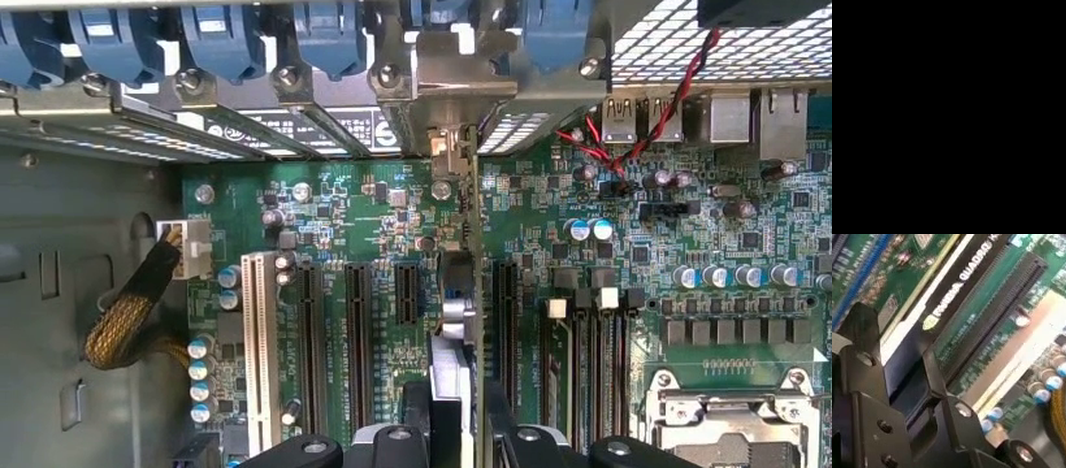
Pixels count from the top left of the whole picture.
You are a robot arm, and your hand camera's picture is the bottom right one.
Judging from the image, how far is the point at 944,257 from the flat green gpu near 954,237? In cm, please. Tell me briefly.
0.6 centimeters or so.
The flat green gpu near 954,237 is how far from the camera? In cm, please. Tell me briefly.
About 12.9 centimeters from the camera.
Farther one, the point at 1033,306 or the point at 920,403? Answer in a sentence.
My answer is the point at 1033,306.
